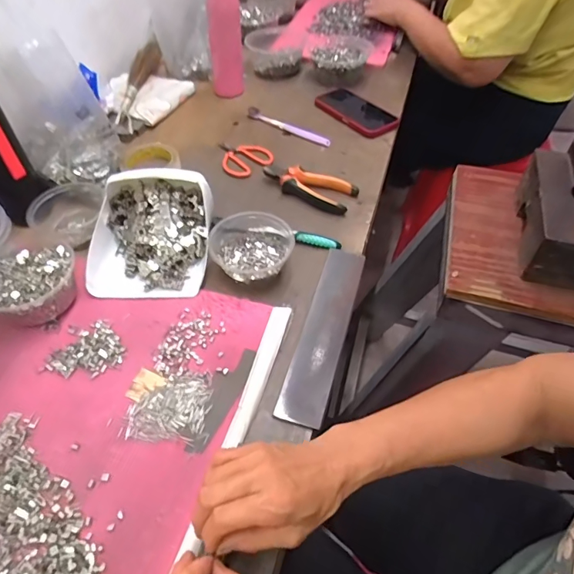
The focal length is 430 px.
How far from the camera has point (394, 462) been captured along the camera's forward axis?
375mm

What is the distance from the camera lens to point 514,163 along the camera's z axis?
3.833ft

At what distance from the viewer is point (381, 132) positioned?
2.559ft

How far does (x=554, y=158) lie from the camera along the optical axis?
0.675 m

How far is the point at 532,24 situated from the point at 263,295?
817 mm

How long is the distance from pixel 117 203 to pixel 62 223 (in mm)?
99

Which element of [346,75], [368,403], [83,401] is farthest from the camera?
[346,75]

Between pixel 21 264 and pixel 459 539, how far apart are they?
24.38 inches

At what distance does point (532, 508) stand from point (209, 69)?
3.070 ft

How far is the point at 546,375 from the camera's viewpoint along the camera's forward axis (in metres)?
0.395

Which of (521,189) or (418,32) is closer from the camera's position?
(521,189)

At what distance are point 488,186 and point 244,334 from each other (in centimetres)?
51.1

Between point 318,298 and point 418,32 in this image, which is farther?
point 418,32

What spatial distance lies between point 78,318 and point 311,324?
281 mm

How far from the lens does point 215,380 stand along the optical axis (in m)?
0.464

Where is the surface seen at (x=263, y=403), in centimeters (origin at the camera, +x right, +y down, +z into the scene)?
(-2.6, 12.3, 46.2)

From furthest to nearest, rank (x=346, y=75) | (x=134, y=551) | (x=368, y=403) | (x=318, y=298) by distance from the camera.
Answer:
1. (x=346, y=75)
2. (x=368, y=403)
3. (x=318, y=298)
4. (x=134, y=551)

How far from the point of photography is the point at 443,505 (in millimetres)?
562

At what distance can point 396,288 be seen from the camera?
106.8 centimetres

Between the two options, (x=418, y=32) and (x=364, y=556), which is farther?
(x=418, y=32)

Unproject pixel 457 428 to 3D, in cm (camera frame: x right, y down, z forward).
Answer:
(14.5, 12.1, 38.7)

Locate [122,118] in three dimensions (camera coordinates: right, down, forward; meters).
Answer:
(-0.302, -0.309, 0.761)

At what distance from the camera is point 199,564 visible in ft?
1.051
